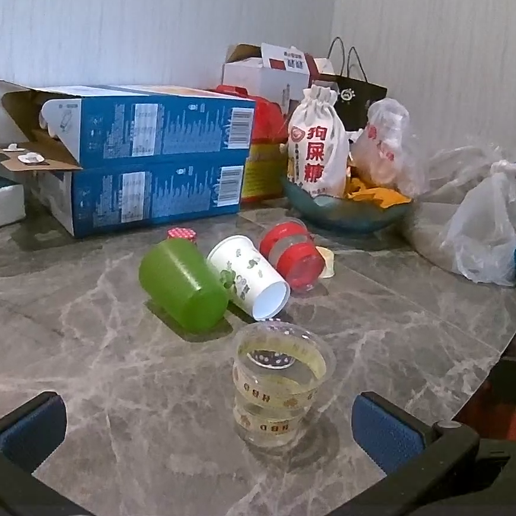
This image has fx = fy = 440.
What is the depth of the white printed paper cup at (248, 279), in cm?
47.8
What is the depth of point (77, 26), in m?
0.690
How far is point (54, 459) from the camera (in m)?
0.291
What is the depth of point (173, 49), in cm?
83.7
